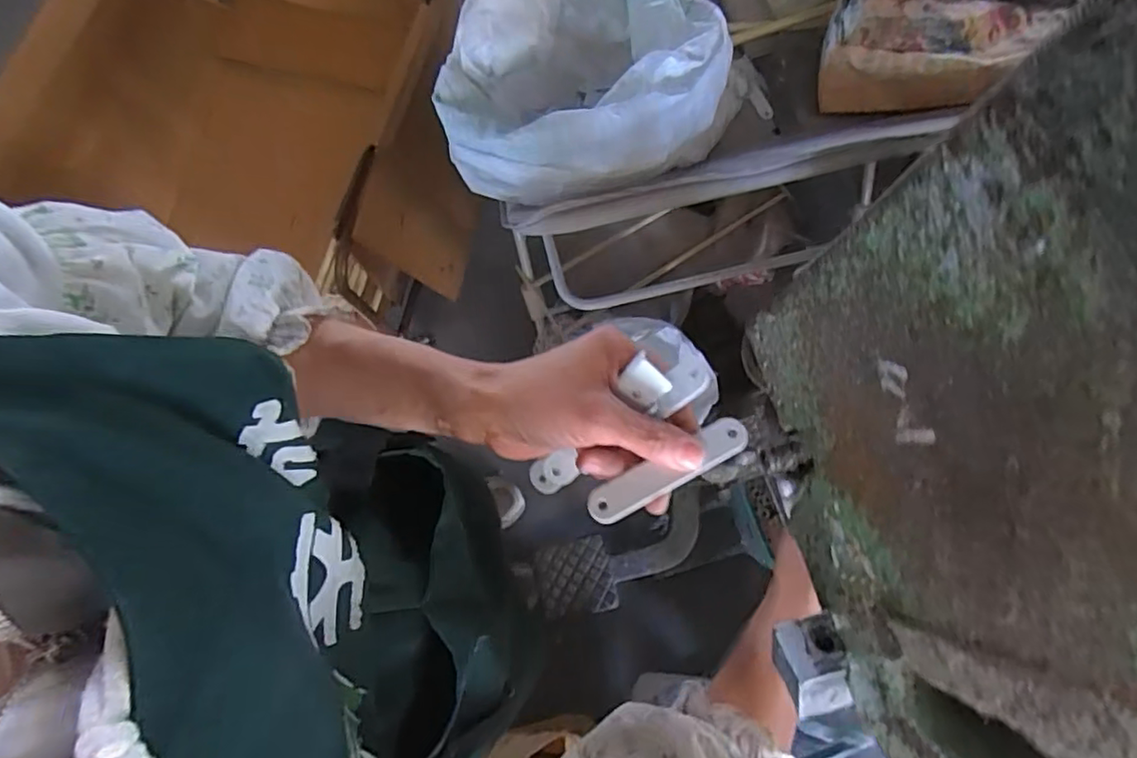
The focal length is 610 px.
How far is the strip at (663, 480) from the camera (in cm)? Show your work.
Endpoints: (590, 514), (746, 429)
Actual span ≈ 9.1 cm
Span in the image = sqrt((746 - 590)^2 + (514 - 429)^2) = 178 px
Distance = focal length * actual span / span in the image = 610 * 9.1 / 178 = 31.2 cm
